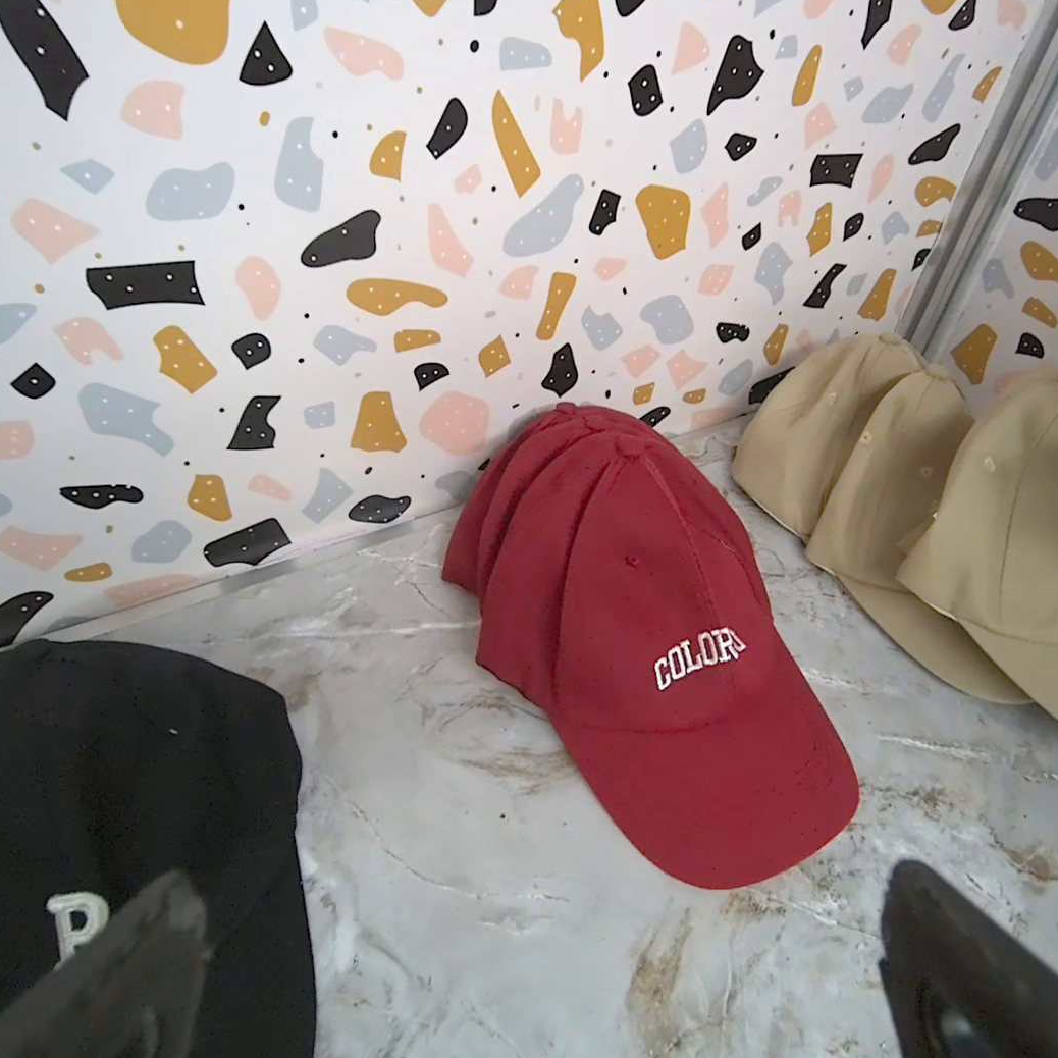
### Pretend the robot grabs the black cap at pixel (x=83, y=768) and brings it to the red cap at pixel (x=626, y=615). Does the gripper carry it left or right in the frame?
right

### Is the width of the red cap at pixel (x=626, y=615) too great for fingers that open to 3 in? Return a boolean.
true

